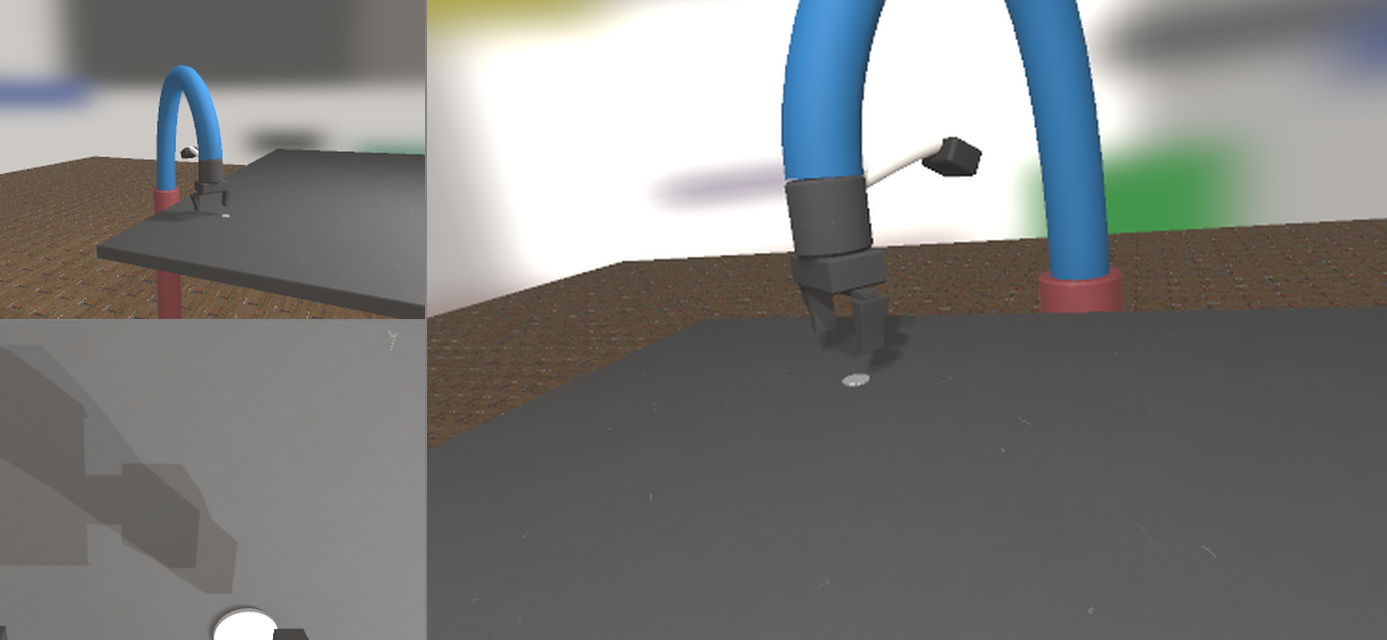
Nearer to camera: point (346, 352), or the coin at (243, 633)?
point (346, 352)
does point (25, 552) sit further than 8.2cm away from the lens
Yes
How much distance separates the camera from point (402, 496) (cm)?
18.0
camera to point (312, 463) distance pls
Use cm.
17.1
